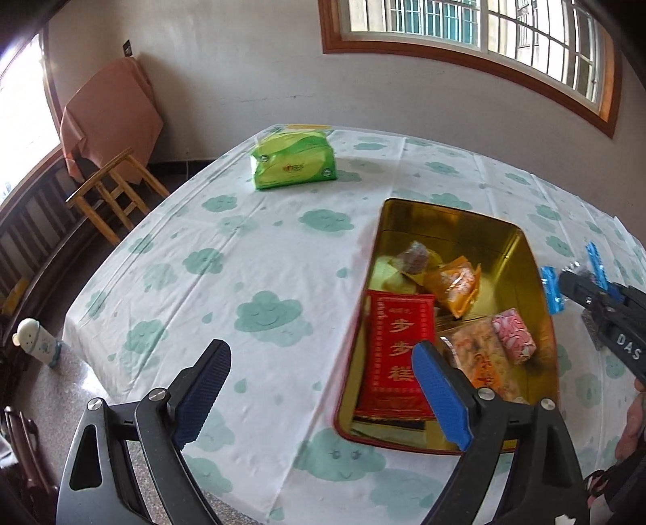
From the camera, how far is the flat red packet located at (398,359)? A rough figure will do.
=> 17 cm
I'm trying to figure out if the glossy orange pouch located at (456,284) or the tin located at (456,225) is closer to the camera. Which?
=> The glossy orange pouch
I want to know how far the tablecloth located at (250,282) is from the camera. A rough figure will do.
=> 26 cm
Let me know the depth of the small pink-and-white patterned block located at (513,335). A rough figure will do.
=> 17 cm
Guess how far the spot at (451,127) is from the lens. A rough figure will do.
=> 90 cm
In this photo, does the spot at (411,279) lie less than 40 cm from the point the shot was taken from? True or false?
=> True
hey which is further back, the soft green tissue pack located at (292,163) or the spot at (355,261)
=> The soft green tissue pack located at (292,163)
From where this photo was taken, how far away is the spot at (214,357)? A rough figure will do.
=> 9 cm
